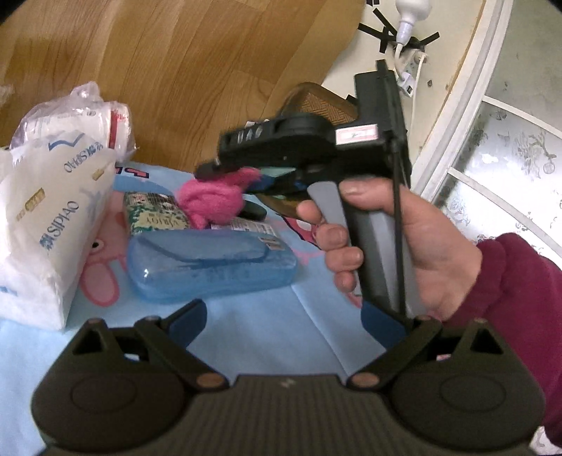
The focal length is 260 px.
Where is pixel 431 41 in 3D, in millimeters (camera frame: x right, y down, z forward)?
(378, -523, 456)

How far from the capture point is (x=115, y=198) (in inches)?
8.78

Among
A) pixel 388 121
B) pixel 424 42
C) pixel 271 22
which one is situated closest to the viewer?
pixel 388 121

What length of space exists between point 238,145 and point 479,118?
764 millimetres

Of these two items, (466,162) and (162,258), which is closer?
(162,258)

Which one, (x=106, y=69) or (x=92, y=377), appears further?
(x=106, y=69)

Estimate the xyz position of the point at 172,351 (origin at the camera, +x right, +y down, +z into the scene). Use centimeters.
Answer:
(-3.6, 3.5, 7.2)

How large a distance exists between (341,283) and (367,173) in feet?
0.256

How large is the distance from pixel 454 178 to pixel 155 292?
0.770m

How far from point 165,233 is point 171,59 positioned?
33.4 cm

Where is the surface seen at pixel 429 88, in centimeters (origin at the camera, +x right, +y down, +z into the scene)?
(39.0, -41.9, 55.3)

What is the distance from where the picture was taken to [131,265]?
0.460 feet

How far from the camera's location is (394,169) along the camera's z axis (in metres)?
0.150

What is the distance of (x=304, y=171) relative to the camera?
0.613ft

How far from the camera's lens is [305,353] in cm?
17.3

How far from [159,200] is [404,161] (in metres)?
0.208

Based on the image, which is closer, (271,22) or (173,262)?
(173,262)

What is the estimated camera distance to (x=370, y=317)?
0.431ft

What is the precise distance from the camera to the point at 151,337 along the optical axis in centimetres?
7.7

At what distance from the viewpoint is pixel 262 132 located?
160mm

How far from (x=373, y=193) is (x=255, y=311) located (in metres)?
0.118

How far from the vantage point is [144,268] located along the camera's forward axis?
0.139 metres

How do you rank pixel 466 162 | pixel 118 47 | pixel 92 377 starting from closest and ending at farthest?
pixel 92 377 < pixel 118 47 < pixel 466 162
